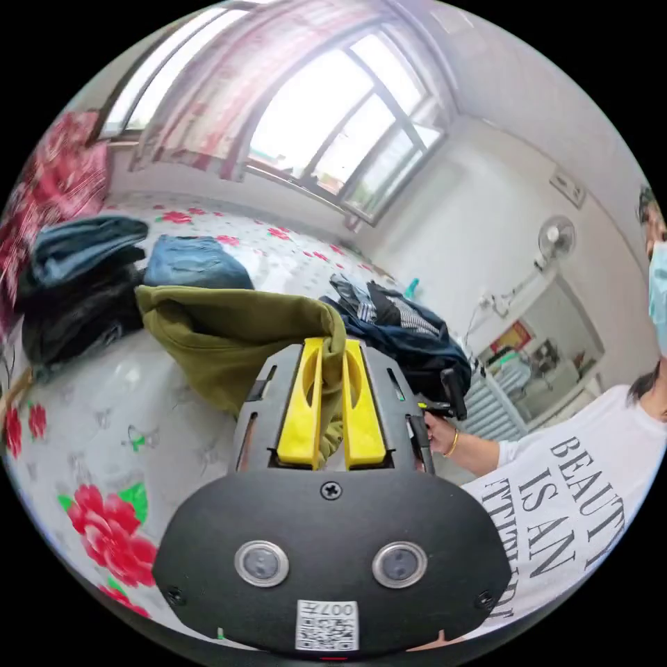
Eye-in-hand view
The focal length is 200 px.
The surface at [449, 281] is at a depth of 2.29 metres.
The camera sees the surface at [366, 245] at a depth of 2.86 metres.
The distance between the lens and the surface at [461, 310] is 2.27 metres.
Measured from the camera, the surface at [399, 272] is 2.67 metres away.
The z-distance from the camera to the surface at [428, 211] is 2.25 metres.
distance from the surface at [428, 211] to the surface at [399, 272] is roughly 1.01 metres
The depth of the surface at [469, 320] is 2.23 metres.
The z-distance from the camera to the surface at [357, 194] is 2.51 metres.
